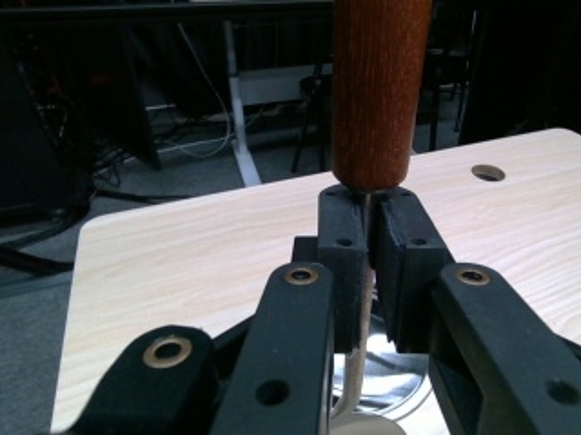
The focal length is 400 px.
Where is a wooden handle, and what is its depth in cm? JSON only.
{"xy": [382, 26], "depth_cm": 8.0}
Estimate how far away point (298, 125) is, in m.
2.222
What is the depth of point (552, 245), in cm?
46.7
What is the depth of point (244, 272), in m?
0.419
